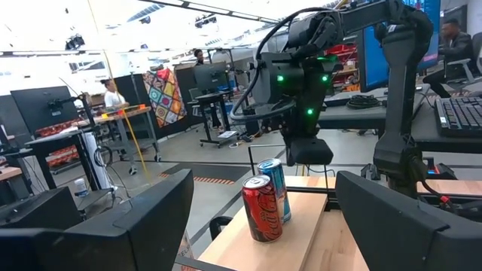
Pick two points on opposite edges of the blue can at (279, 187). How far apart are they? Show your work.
Physical size ≈ 12.6 cm
Edges: (266, 160), (290, 211)
Size in pixels = √((290 - 266)² + (211 - 160)²) = 56 px
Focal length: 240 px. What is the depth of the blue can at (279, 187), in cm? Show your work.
Depth = focal length · physical size / size in pixels = 240 · 12.6 / 56 = 54.0 cm
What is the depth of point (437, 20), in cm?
108.8
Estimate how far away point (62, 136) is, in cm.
265.2
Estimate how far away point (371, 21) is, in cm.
41.8
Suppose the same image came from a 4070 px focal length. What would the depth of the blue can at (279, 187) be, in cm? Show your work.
Depth = focal length · physical size / size in pixels = 4070 · 12.6 / 56 = 915.8 cm
